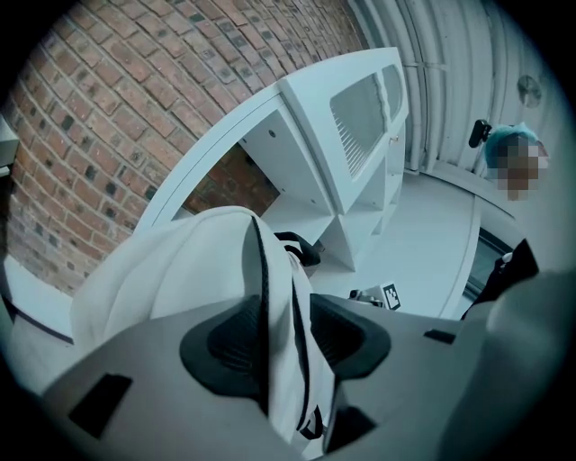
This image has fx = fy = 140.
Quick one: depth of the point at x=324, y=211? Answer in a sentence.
Along the camera's viewing axis, the point at x=324, y=211 is 332 millimeters out.

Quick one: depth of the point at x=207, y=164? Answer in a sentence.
Along the camera's viewing axis, the point at x=207, y=164 is 125 millimeters out.

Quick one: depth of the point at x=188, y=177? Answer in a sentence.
Along the camera's viewing axis, the point at x=188, y=177 is 118 millimeters out.

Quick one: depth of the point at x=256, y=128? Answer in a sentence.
Along the camera's viewing axis, the point at x=256, y=128 is 206 millimeters out.

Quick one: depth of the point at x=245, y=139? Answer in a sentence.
Along the camera's viewing axis, the point at x=245, y=139 is 267 millimeters out.

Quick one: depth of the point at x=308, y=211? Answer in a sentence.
Along the camera's viewing axis, the point at x=308, y=211 is 364 millimeters out.

